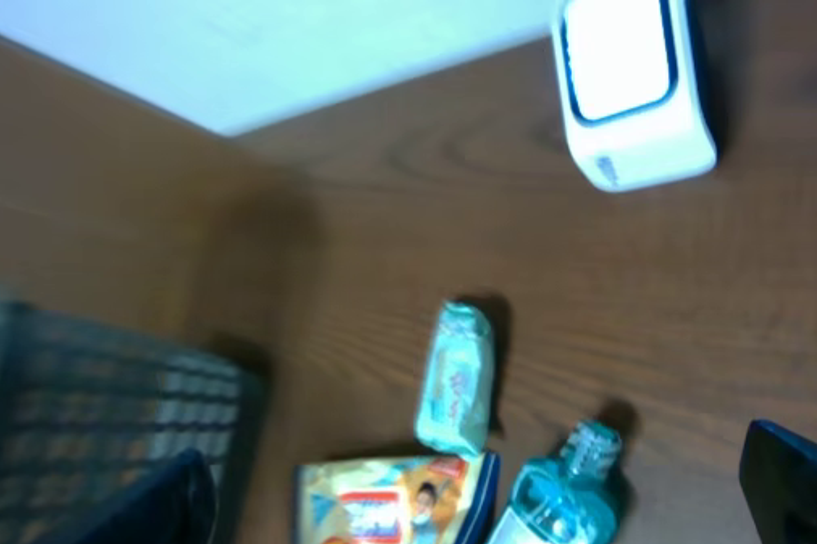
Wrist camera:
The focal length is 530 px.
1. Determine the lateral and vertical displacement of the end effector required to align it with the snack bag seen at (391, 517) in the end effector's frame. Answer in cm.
left by 5.7 centimeters, down by 26.8 centimeters
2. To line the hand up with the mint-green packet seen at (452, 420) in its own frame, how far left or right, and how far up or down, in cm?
left by 0.8 centimeters, down by 19.0 centimeters
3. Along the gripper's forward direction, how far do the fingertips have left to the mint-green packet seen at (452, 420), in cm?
about 25.4 centimeters
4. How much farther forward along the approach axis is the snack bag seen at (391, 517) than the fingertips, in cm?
about 23.1 centimeters
